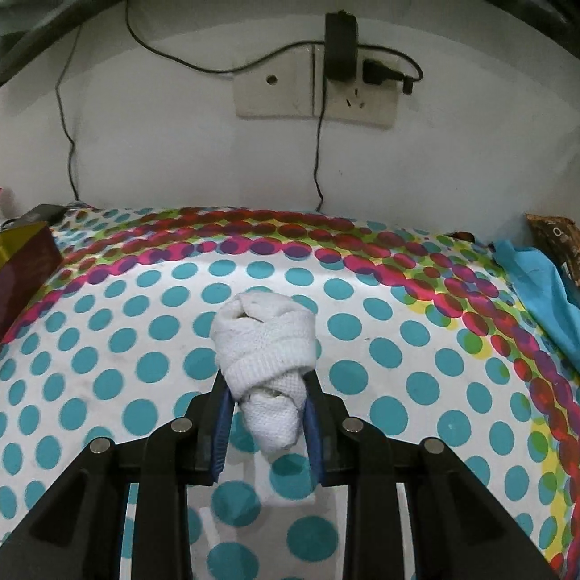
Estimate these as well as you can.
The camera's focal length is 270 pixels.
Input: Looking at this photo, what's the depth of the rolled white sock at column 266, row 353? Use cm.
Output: 9.9 centimetres.
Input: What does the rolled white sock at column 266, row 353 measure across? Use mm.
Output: 34 millimetres.
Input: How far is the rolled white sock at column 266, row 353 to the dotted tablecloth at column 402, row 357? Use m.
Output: 0.114 metres.
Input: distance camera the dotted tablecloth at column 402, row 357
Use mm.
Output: 165 millimetres.
